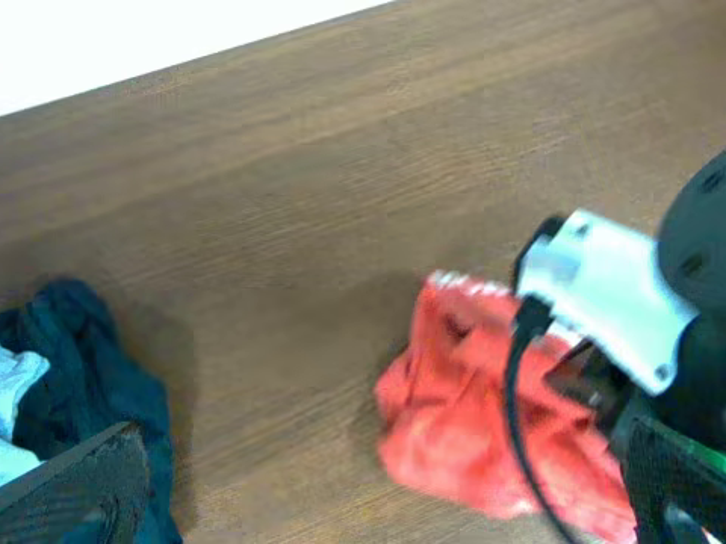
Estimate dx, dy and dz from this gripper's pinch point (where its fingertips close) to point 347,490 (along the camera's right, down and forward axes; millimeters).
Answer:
(-17, 143, 302)

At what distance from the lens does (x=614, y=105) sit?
1.680 ft

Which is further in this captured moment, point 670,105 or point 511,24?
point 511,24

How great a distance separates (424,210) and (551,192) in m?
0.13

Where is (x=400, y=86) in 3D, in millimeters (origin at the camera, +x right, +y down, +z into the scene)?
(40, -198, 524)

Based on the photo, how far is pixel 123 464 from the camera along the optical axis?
0.295 ft

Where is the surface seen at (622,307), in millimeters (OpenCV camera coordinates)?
(100, 14, 183)

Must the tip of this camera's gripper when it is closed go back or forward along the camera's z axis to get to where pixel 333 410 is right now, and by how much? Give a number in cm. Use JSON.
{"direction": "forward", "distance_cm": 32.3}

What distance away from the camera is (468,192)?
0.48 m

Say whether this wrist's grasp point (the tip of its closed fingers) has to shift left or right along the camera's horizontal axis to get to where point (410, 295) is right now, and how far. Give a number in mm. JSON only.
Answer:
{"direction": "right", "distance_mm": 40}

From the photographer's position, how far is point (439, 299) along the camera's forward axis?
403 mm

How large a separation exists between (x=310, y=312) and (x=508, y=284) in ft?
0.60

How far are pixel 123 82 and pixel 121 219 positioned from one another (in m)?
0.16

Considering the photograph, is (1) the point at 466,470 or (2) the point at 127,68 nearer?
(1) the point at 466,470

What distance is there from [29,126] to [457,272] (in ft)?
1.51

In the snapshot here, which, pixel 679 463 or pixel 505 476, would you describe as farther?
pixel 505 476

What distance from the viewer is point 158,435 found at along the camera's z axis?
1.260 ft

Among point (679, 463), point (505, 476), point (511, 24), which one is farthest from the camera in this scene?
point (511, 24)

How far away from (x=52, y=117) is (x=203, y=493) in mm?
408

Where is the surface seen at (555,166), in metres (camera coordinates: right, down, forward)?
(0.196, -0.107, 0.489)

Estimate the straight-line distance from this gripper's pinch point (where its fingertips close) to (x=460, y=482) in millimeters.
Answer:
311

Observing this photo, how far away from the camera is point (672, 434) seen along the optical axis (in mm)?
81

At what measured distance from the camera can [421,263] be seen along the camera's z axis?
0.46m

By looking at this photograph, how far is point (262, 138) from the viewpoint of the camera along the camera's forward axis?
0.51 meters

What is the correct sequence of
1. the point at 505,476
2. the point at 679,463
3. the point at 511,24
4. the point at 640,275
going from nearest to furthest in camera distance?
1. the point at 679,463
2. the point at 640,275
3. the point at 505,476
4. the point at 511,24

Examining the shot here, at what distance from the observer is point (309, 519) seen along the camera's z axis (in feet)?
1.28

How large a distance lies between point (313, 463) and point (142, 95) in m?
0.41
